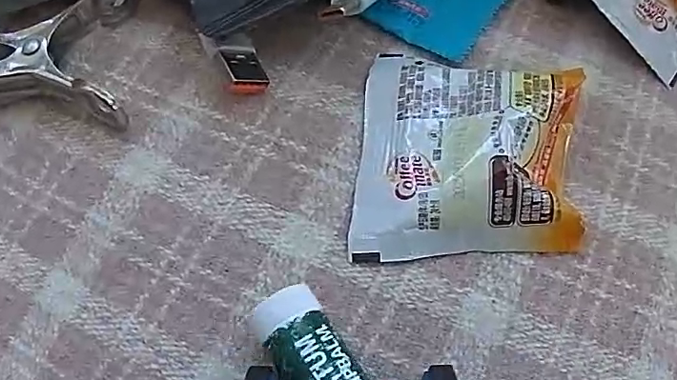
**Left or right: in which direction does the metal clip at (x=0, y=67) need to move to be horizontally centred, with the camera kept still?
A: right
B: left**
A

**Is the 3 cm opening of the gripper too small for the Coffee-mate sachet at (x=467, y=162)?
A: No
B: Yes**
B

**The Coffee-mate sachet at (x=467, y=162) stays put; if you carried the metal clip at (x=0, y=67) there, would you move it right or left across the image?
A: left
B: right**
B

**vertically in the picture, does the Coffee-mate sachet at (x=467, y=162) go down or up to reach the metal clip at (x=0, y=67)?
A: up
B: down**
A

